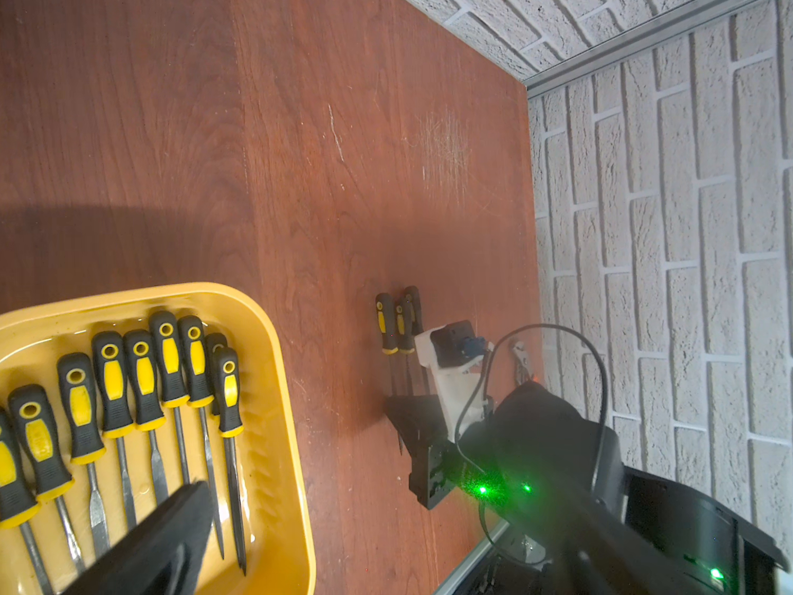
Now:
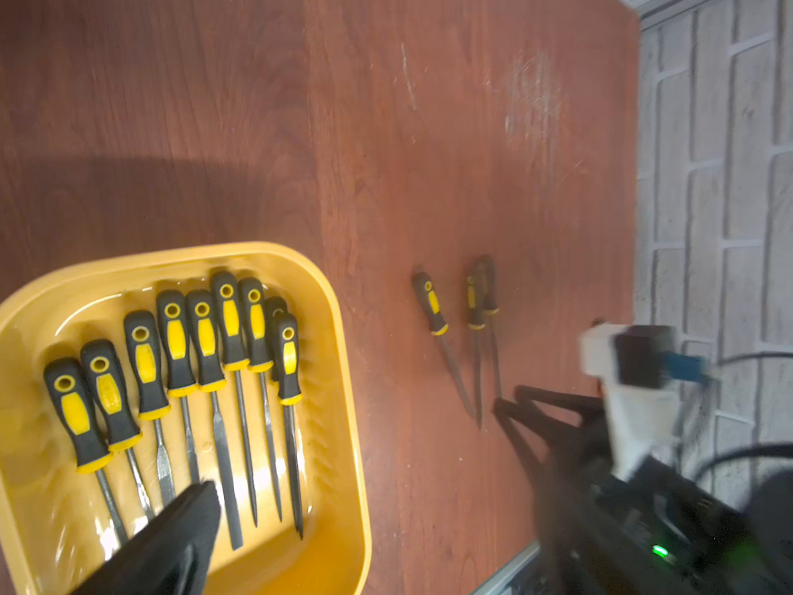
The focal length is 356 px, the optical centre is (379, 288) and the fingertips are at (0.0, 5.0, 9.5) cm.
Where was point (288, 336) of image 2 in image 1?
[229, 369]
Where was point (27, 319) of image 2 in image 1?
out of view
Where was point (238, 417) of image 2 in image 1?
[177, 455]
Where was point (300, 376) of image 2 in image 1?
[241, 408]
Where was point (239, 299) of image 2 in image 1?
[179, 337]
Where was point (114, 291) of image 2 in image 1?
[46, 335]
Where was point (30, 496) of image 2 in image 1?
out of view
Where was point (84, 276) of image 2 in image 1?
[17, 323]
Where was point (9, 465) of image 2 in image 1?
out of view
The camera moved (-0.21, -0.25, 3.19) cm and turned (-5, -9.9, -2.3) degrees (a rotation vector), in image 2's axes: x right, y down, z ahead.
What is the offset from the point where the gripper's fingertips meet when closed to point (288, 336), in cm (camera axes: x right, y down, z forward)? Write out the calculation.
Same point in image 1: (229, 369)
Lens distortion: small
With the camera's turn undone = (229, 369) rotated by (5, 9.9, 2.3) degrees = (297, 329)
Parallax in x = 297 - 288 = 9 px, too small to triangulate
Depth by eye: about 24.6 cm
Right of the camera: about -6.3 cm
Down from the camera: about 3.1 cm
From the fingertips = (right, down, depth) - fingertips = (-6.3, 3.1, 24.6) - (0.0, 5.0, 9.5) = (-6.3, -1.9, 15.1) cm
Between the fingers? no
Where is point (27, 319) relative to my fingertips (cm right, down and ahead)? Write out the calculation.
Same point in image 1: out of view, so can't triangulate
Depth by eye: about 16.1 cm
Right of the camera = (x - centre x) * depth / focal length = (27 - 379) * 16.1 / 356 = -15.9 cm
Down from the camera = (y - centre y) * depth / focal length = (319 - 288) * 16.1 / 356 = 1.4 cm
From the fingertips = (right, down, depth) - fingertips = (-15.9, 1.4, 16.1) - (0.0, 5.0, 9.5) = (-15.9, -3.6, 6.6) cm
Between the fingers? no
